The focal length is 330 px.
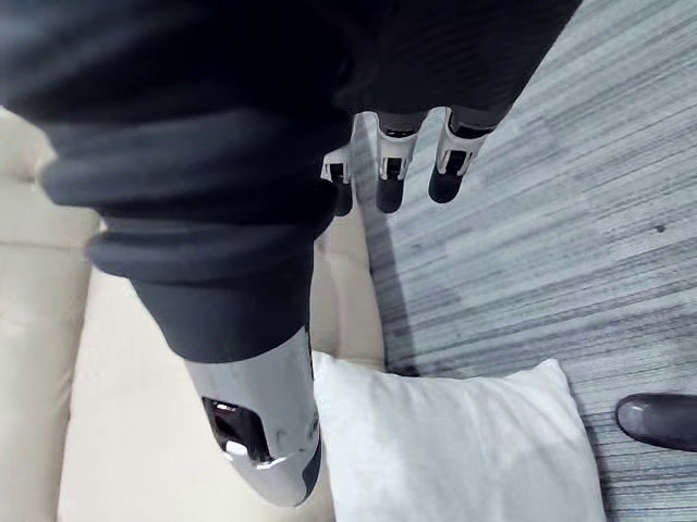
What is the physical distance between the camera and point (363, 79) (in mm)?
62

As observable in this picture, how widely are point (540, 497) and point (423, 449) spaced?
152mm

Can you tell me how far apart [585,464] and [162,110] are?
1.806 ft

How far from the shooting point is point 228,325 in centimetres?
6.5

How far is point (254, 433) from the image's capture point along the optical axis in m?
0.077

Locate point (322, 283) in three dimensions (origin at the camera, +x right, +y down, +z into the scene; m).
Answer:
(-0.031, 0.017, 0.603)

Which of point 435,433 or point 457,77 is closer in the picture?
point 457,77

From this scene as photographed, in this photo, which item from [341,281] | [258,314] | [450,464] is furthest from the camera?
[341,281]

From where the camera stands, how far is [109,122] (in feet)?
0.144

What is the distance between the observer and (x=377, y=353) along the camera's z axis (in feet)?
2.025

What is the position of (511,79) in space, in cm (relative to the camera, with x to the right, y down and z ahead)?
(4.4, -5.0, 8.5)

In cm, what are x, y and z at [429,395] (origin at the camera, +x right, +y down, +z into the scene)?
(11.4, 15.3, 41.6)

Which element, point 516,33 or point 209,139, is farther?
point 516,33

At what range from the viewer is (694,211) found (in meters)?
0.446

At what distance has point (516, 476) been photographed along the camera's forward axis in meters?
0.369

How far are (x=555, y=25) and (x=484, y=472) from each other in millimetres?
408

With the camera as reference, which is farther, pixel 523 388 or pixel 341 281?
pixel 341 281

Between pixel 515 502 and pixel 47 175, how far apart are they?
45.9 cm

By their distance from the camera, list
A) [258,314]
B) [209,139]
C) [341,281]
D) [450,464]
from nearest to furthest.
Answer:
[209,139]
[258,314]
[450,464]
[341,281]

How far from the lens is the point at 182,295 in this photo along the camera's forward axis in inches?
2.40

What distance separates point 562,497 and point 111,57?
20.89 inches

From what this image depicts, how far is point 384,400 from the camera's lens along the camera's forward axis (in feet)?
1.294

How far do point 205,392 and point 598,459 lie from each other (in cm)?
52.6
